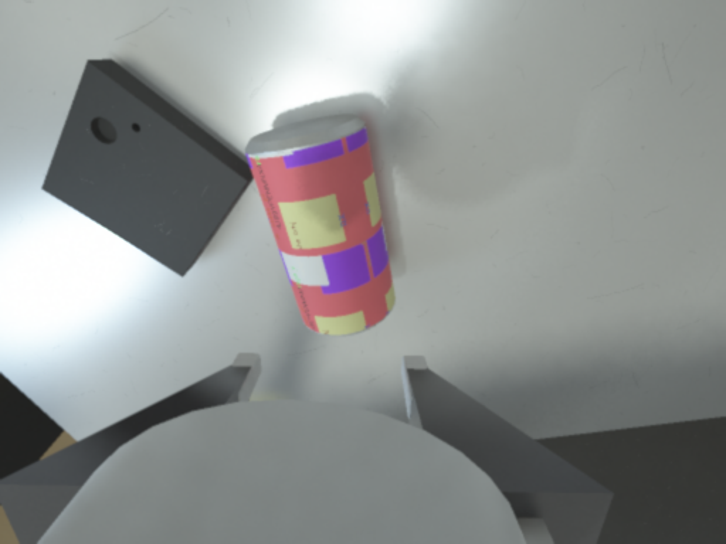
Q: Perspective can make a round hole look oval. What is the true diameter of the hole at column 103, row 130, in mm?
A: 15
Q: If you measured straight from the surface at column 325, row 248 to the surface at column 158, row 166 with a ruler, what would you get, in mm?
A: 121
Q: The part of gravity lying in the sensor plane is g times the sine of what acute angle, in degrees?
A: 31
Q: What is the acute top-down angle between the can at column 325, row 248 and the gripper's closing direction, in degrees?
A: 79
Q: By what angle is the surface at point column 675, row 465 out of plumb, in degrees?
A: 0
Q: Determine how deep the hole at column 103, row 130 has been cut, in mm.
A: 7
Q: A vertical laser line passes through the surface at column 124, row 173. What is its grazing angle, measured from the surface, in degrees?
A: 90
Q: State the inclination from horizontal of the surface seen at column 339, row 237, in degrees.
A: 21
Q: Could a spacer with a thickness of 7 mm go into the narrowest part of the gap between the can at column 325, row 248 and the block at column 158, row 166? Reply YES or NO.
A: YES.
